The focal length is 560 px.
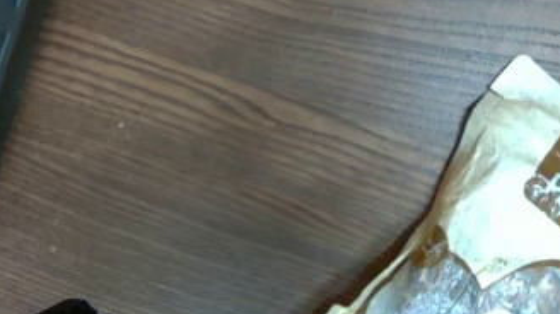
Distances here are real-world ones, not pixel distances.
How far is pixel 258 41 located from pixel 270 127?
46mm

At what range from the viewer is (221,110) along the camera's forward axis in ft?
1.01

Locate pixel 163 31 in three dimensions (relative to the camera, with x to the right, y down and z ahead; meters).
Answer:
(-0.061, -0.067, 0.309)

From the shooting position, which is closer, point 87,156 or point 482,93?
point 482,93

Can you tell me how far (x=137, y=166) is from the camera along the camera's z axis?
12.51 inches

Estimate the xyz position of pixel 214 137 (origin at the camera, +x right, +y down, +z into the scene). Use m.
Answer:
(-0.034, -0.011, 0.310)

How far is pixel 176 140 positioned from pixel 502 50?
18.3 centimetres

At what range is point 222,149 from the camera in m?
0.31

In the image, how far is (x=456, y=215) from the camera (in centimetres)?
26.6

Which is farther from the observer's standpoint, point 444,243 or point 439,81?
point 439,81

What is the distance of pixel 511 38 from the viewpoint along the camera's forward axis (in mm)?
281

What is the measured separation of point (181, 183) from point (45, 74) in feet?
0.31

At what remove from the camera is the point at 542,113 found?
272mm

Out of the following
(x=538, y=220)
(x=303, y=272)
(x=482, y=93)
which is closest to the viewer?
(x=538, y=220)

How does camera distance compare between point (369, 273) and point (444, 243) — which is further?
point (369, 273)

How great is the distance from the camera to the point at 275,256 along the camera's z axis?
0.31 meters

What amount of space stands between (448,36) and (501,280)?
13.0 cm

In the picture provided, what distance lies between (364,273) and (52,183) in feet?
0.58

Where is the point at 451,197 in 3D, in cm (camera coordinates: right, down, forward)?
(8.7, 2.0, 27.2)

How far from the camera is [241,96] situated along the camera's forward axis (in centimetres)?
30.6

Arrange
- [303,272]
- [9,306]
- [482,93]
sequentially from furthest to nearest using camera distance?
1. [9,306]
2. [303,272]
3. [482,93]

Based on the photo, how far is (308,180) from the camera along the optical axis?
1.000 ft

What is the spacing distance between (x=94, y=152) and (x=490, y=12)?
0.23 meters
